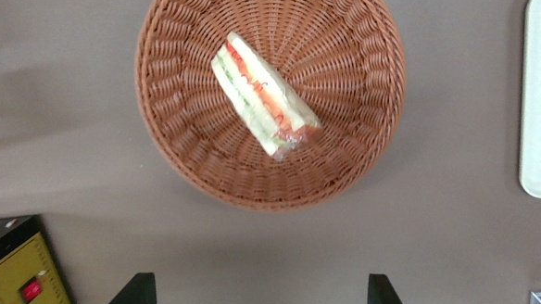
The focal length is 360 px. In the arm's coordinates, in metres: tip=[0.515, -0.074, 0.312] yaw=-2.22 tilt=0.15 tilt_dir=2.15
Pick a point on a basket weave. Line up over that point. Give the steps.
Basket weave: at (310, 14)
Where the gripper would land: (287, 160)
Gap right in the picture ≈ 0.023 m
Gap up in the picture ≈ 0.135 m
Picture right, in the arm's axes = (cos(yaw), sin(yaw)) = (cos(-2.22), sin(-2.22)) = (-0.605, -0.797)
Picture up, in the arm's axes = (-sin(yaw), cos(yaw)) = (0.797, -0.605)
Move = gap right * picture right + gap up * picture up = 0.023 * (-0.605, -0.797) + 0.135 * (0.797, -0.605) = (0.094, -0.100) m
Target = tip + move = (0.515, -0.074) + (0.094, -0.100) = (0.609, -0.174) m
Distance to move = sqrt(0.094^2 + (-0.100)^2) = 0.137 m
Lined up already (within 0.02 m)? 0.137 >= 0.02, so no
